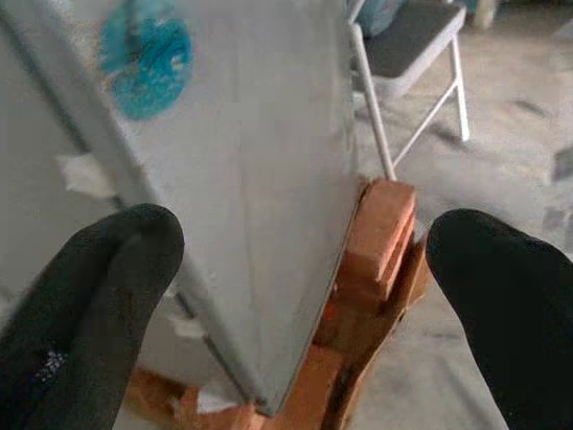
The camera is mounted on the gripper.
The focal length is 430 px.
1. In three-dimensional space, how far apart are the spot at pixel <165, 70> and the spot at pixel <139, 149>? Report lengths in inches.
2.0 inches.
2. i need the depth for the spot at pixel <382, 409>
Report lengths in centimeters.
76.9 centimeters.
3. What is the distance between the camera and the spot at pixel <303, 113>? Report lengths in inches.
19.0 inches.
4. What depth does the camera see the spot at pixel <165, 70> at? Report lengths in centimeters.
25.9 centimeters.
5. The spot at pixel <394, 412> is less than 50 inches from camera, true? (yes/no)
Yes.
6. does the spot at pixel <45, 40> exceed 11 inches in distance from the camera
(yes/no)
No.
